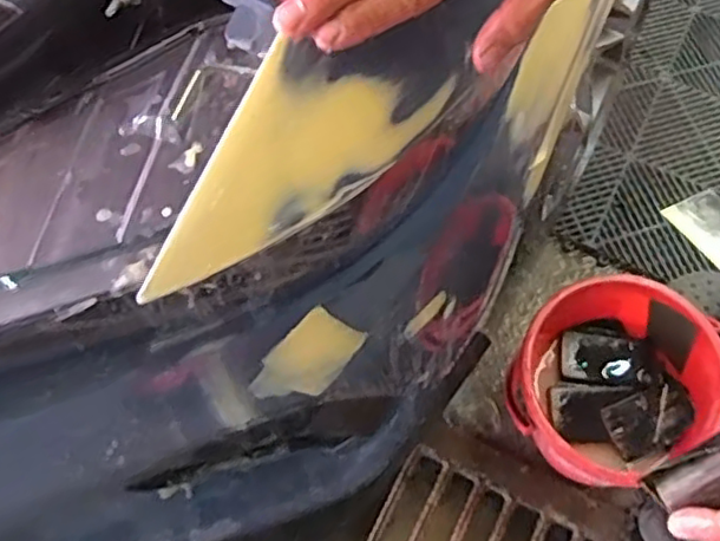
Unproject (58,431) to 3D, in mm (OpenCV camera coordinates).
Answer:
(-187, 98, 502)

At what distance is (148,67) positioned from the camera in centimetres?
43.0

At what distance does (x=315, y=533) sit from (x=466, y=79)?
23.43 inches

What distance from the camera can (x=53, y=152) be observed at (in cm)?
42.5

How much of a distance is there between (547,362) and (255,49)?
706 millimetres

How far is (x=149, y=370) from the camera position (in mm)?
494

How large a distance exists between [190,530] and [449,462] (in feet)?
1.296

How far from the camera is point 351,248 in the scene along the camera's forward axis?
0.487 m

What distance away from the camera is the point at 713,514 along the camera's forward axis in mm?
363

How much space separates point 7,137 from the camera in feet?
1.404

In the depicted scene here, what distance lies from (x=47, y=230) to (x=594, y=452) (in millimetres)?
758

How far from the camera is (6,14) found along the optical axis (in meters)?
0.423

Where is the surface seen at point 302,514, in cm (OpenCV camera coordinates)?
(-5.7, 26.1, 83.8)

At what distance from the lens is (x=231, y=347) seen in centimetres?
48.9

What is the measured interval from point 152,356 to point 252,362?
2.43 inches

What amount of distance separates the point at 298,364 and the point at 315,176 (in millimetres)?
157

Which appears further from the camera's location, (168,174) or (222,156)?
(168,174)

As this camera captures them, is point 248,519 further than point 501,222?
Yes

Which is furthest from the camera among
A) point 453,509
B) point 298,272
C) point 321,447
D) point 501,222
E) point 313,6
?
point 453,509

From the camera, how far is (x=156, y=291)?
1.293 ft

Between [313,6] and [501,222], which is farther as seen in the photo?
[501,222]

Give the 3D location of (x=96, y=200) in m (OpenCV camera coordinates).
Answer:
(-0.143, -0.041, 0.418)

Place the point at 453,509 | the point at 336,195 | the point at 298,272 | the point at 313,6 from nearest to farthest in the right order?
the point at 313,6 < the point at 336,195 < the point at 298,272 < the point at 453,509
